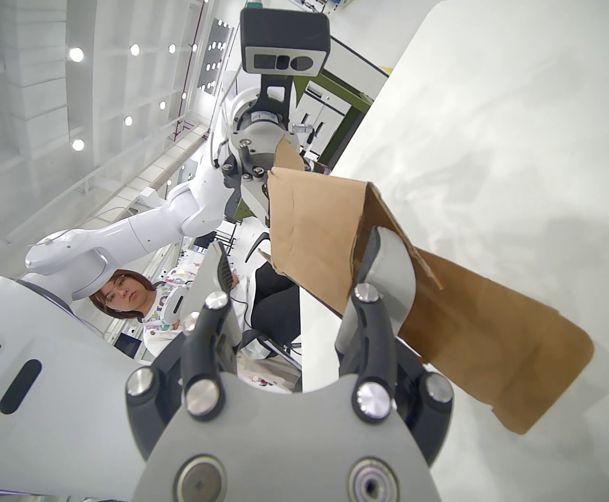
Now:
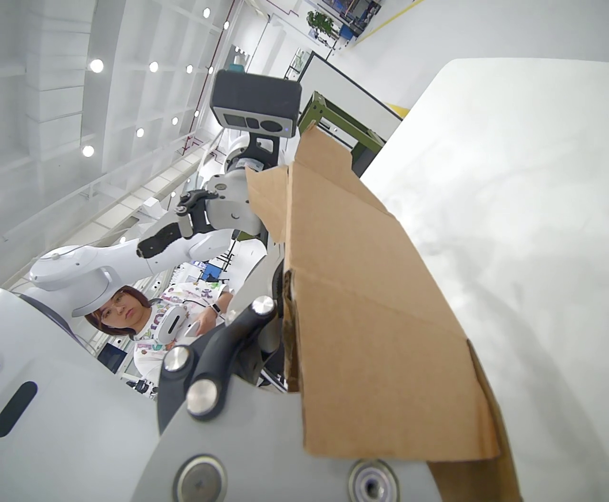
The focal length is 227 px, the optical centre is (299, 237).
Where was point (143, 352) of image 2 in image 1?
[152, 332]
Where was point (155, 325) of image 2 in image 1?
[160, 306]
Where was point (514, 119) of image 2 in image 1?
[502, 49]
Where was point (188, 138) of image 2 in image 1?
[178, 122]
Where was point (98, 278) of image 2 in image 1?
[93, 261]
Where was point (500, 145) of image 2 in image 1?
[489, 78]
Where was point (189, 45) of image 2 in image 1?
[169, 23]
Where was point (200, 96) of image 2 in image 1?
[186, 76]
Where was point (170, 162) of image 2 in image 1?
[162, 150]
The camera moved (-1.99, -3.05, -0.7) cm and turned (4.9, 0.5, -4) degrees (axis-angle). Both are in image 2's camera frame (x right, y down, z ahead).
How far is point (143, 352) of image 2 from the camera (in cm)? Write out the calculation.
Same point in image 1: (152, 332)
Lens distortion: too large to triangulate
Depth by eye ~ 81.5 cm
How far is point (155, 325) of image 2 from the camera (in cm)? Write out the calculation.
Same point in image 1: (160, 306)
Lens distortion: small
With the camera's turn undone = (160, 306) rotated by (-4.9, -0.5, 4) degrees = (148, 318)
Parallax in x = 148 - 155 = -7 px, too small to triangulate
Depth by eye ~ 86.8 cm
